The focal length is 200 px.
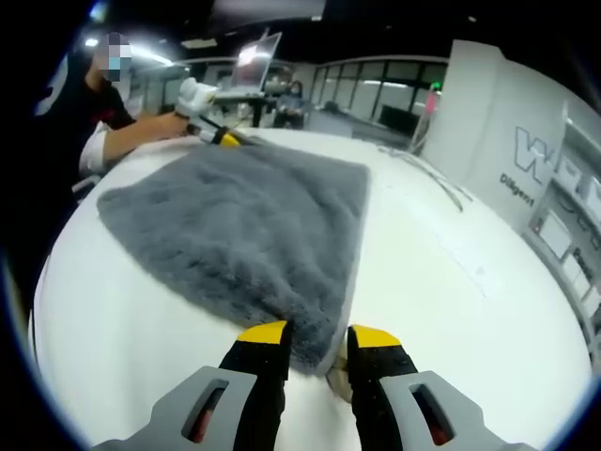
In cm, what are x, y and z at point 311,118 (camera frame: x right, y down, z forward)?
(-1.9, -164.3, 250.8)

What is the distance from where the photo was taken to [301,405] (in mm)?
83

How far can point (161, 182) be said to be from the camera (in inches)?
7.50

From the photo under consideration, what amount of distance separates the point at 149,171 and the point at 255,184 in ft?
0.768

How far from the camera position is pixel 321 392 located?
0.299ft

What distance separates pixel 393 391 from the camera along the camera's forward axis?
0.157 ft

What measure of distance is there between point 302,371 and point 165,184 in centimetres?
23.8

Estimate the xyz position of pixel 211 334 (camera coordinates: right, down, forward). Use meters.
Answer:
(-0.065, 0.065, 0.105)

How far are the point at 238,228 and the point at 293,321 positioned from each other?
0.296 feet

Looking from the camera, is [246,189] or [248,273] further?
[246,189]

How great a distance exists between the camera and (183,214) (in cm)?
16.0

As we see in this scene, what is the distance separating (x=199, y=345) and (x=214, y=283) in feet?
0.146

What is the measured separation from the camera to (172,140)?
41.6cm

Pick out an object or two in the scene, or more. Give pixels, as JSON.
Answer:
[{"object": "laptop", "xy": [249, 61]}]

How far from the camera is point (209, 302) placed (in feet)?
0.382

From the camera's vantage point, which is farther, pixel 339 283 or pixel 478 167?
pixel 478 167

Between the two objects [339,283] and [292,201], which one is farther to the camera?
[292,201]

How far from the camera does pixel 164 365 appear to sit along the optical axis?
0.249ft
